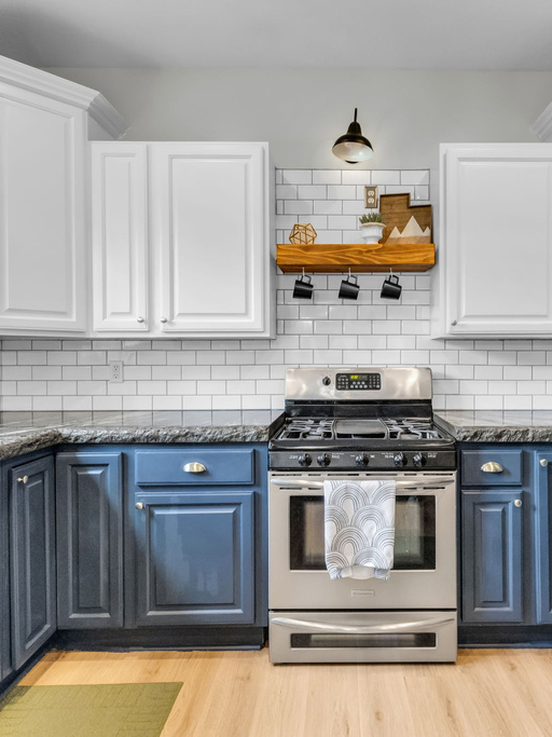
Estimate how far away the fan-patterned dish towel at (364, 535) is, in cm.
201.8
